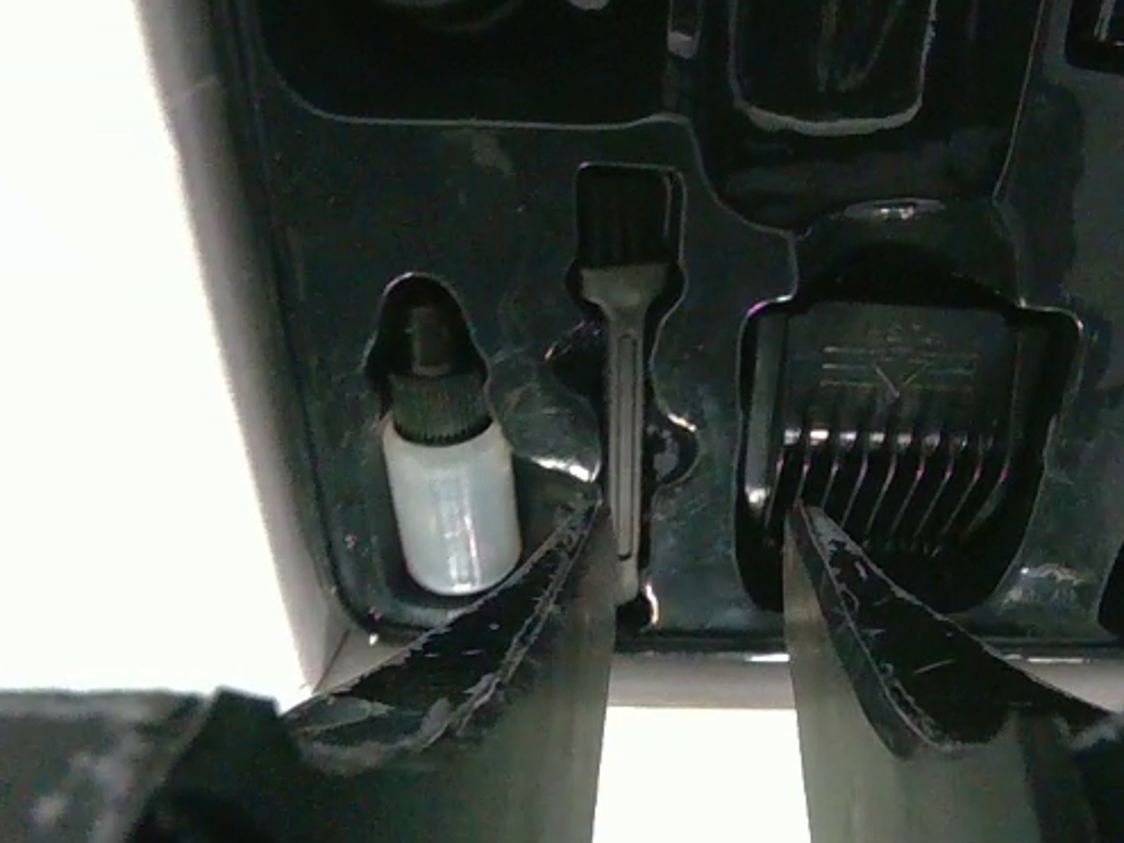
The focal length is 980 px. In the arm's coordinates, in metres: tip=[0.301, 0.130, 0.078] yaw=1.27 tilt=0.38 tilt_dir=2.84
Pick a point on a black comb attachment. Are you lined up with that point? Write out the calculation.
Black comb attachment: pixel (902, 446)
Going straight down, the gripper lands at: (699, 472)
Offset right in the picture ≈ 0.034 m
Offset up in the picture ≈ 0.001 m
Picture right, in the arm's axes = (cos(yaw), sin(yaw)) = (cos(1.27), sin(1.27)) = (0.296, 0.955)
Picture up, in the arm's axes = (-sin(yaw), cos(yaw)) = (-0.955, 0.296)
Move = offset right * picture right + offset up * picture up = 0.034 * (0.296, 0.955) + 0.001 * (-0.955, 0.296) = (0.009, 0.033) m
Target = tip + move = (0.301, 0.130) + (0.009, 0.033) = (0.310, 0.163) m
Distance to move = sqrt(0.009^2 + 0.033^2) = 0.034 m
Lined up (within 0.02 m)? 0.034 >= 0.02, so no
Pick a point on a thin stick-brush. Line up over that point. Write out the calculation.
Thin stick-brush: pixel (623, 287)
Going straight down, the gripper lands at: (699, 472)
Offset right in the picture ≈ -0.011 m
Offset up in the picture ≈ 0.033 m
Picture right, in the arm's axes = (cos(yaw), sin(yaw)) = (cos(1.27), sin(1.27)) = (0.296, 0.955)
Picture up, in the arm's axes = (-sin(yaw), cos(yaw)) = (-0.955, 0.296)
Move = offset right * picture right + offset up * picture up = -0.011 * (0.296, 0.955) + 0.033 * (-0.955, 0.296) = (-0.035, -0.001) m
Target = tip + move = (0.301, 0.130) + (-0.035, -0.001) = (0.266, 0.129) m
Distance to move = sqrt((-0.035)^2 + (-0.001)^2) = 0.035 m
Lined up already (within 0.02 m)? 0.035 >= 0.02, so no
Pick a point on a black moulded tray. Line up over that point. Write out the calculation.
Black moulded tray: pixel (300, 207)
Going straight down, the gripper lands at: (699, 472)
Offset right in the picture ≈ -0.056 m
Offset up in the picture ≈ 0.046 m
Picture right, in the arm's axes = (cos(yaw), sin(yaw)) = (cos(1.27), sin(1.27)) = (0.296, 0.955)
Picture up, in the arm's axes = (-sin(yaw), cos(yaw)) = (-0.955, 0.296)
Move = offset right * picture right + offset up * picture up = -0.056 * (0.296, 0.955) + 0.046 * (-0.955, 0.296) = (-0.061, -0.040) m
Target = tip + move = (0.301, 0.130) + (-0.061, -0.040) = (0.240, 0.090) m
Distance to move = sqrt((-0.061)^2 + (-0.040)^2) = 0.073 m
Lined up already (within 0.02 m)? 0.073 >= 0.02, so no
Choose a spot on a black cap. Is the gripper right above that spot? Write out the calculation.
Black cap: pixel (441, 405)
Going straight down, the gripper lands at: (699, 472)
Offset right in the picture ≈ -0.042 m
Offset up in the picture ≈ 0.013 m
Picture right, in the arm's axes = (cos(yaw), sin(yaw)) = (cos(1.27), sin(1.27)) = (0.296, 0.955)
Picture up, in the arm's axes = (-sin(yaw), cos(yaw)) = (-0.955, 0.296)
Move = offset right * picture right + offset up * picture up = -0.042 * (0.296, 0.955) + 0.013 * (-0.955, 0.296) = (-0.025, -0.036) m
Target = tip + move = (0.301, 0.130) + (-0.025, -0.036) = (0.276, 0.094) m
Distance to move = sqrt((-0.025)^2 + (-0.036)^2) = 0.044 m
Lined up (within 0.02 m)? 0.044 >= 0.02, so no
